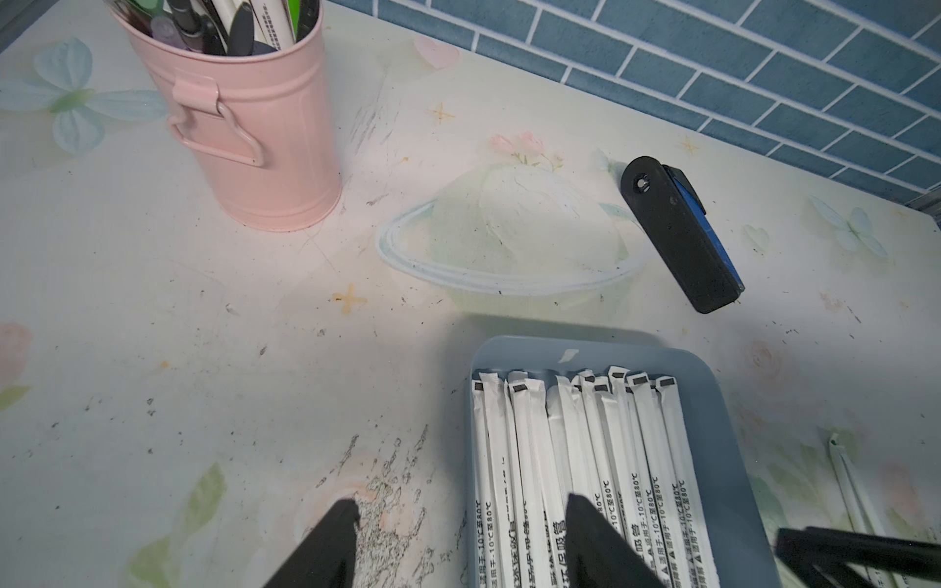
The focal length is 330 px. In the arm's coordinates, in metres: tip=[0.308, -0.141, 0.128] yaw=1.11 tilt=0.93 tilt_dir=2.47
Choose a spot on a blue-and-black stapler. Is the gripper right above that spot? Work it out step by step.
Blue-and-black stapler: at (682, 239)
Going straight down, the gripper lands at: (406, 489)
Offset right in the picture ≈ 0.246 m
Offset up in the picture ≈ 0.199 m
Picture right, in the arm's axes = (cos(yaw), sin(yaw)) = (cos(1.11), sin(1.11)) = (0.445, 0.896)
Picture up, in the arm's axes = (-sin(yaw), cos(yaw)) = (-0.896, 0.445)
Move = offset right × picture right + offset up × picture up = 0.246 × (0.445, 0.896) + 0.199 × (-0.896, 0.445) = (-0.069, 0.309) m
New position = tip + move = (0.308, -0.141) + (-0.069, 0.309) = (0.239, 0.168) m
Length of the move = √((-0.069)² + 0.309²) = 0.317 m
Lined up (within 0.02 m)? 0.317 ≥ 0.02, so no
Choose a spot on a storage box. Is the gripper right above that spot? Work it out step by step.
Storage box: at (713, 387)
Going straight down, the gripper lands at: (406, 489)
Offset right in the picture ≈ 0.211 m
Offset up in the picture ≈ 0.061 m
Picture right, in the arm's axes = (cos(yaw), sin(yaw)) = (cos(1.11), sin(1.11)) = (0.445, 0.896)
Picture up, in the arm's axes = (-sin(yaw), cos(yaw)) = (-0.896, 0.445)
Move = offset right × picture right + offset up × picture up = 0.211 × (0.445, 0.896) + 0.061 × (-0.896, 0.445) = (0.039, 0.216) m
New position = tip + move = (0.308, -0.141) + (0.039, 0.216) = (0.347, 0.075) m
Length of the move = √(0.039² + 0.216²) = 0.219 m
Lined up (within 0.02 m)? 0.219 ≥ 0.02, so no
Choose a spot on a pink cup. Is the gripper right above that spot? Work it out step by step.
Pink cup: at (244, 128)
Going straight down, the gripper lands at: (406, 489)
Offset right in the picture ≈ -0.106 m
Offset up in the picture ≈ 0.163 m
Picture right, in the arm's axes = (cos(yaw), sin(yaw)) = (cos(1.11), sin(1.11)) = (0.445, 0.896)
Picture up, in the arm's axes = (-sin(yaw), cos(yaw)) = (-0.896, 0.445)
Move = offset right × picture right + offset up × picture up = -0.106 × (0.445, 0.896) + 0.163 × (-0.896, 0.445) = (-0.193, -0.022) m
New position = tip + move = (0.308, -0.141) + (-0.193, -0.022) = (0.115, -0.163) m
Length of the move = √((-0.193)² + (-0.022)²) = 0.194 m
Lined up (within 0.02 m)? 0.194 ≥ 0.02, so no
